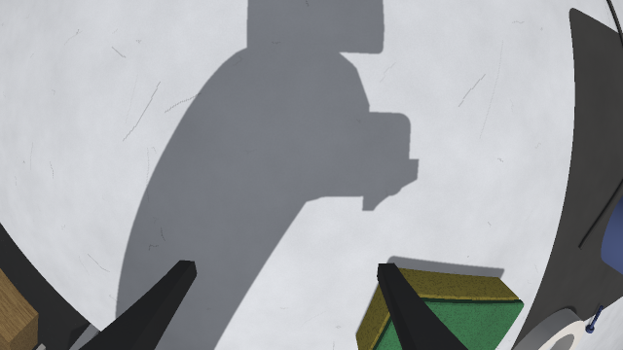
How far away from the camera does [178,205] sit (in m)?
0.153

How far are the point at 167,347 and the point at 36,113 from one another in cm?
21.6

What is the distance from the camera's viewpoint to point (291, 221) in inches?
6.13

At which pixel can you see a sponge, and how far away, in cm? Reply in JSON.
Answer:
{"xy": [455, 304], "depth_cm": 13.1}

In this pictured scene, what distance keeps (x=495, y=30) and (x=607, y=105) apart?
0.483 ft

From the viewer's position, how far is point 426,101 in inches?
5.54

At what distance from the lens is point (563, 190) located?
15.6 cm

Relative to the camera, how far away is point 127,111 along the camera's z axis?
0.454 feet

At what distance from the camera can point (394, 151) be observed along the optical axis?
0.483 feet

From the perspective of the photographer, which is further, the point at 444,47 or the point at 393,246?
the point at 393,246

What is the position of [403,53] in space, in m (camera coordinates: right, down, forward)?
(0.049, -0.065, 0.135)

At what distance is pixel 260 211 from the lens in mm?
154

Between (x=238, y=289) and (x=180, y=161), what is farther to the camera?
(x=238, y=289)

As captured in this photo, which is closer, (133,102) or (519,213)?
(133,102)

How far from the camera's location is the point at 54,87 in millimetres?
131

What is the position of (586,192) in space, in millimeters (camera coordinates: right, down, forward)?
(235, 15, 157)

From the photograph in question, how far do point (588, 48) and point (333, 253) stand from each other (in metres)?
0.258

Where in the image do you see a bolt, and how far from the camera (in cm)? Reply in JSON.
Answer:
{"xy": [589, 326], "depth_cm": 20.3}

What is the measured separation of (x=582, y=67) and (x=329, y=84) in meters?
0.204
